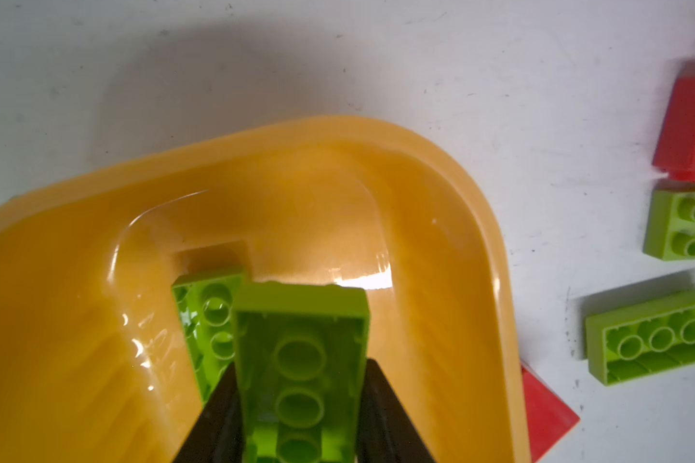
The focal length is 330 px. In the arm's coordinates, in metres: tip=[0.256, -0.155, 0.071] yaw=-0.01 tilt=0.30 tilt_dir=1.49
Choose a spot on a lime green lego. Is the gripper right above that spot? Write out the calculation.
Lime green lego: pixel (300, 319)
Where the gripper would land: (300, 382)
Error right in the image ≈ 0.000 m
Error up in the image ≈ 0.027 m
Image right, in the arm's axes = (cos(yaw), sin(yaw)) = (cos(-0.01), sin(-0.01)) = (1.000, -0.010)
Image up, in the arm's axes = (-sin(yaw), cos(yaw)) = (0.010, 1.000)
Move = error right × image right + error up × image up = 0.000 × (1.000, -0.010) + 0.027 × (0.010, 1.000) = (0.000, 0.027) m
New position = tip + move = (0.256, -0.155) + (0.000, 0.027) = (0.256, -0.128) m
Length of the move = √(0.000² + 0.027²) = 0.027 m
Lined up (within 0.02 m)? 0.027 ≥ 0.02, so no
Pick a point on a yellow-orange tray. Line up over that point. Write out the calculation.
Yellow-orange tray: pixel (46, 309)
Where the gripper would land: (300, 382)
Error right in the image ≈ -0.093 m
Error up in the image ≈ 0.005 m
Image right, in the arm's axes = (cos(yaw), sin(yaw)) = (cos(-0.01), sin(-0.01)) = (1.000, -0.010)
Image up, in the arm's axes = (-sin(yaw), cos(yaw)) = (0.010, 1.000)
Move = error right × image right + error up × image up = -0.093 × (1.000, -0.010) + 0.005 × (0.010, 1.000) = (-0.093, 0.006) m
New position = tip + move = (0.256, -0.155) + (-0.093, 0.006) = (0.163, -0.149) m
Length of the move = √((-0.093)² + 0.006²) = 0.093 m
Already lined up (within 0.02 m)? 0.093 ≥ 0.02, so no
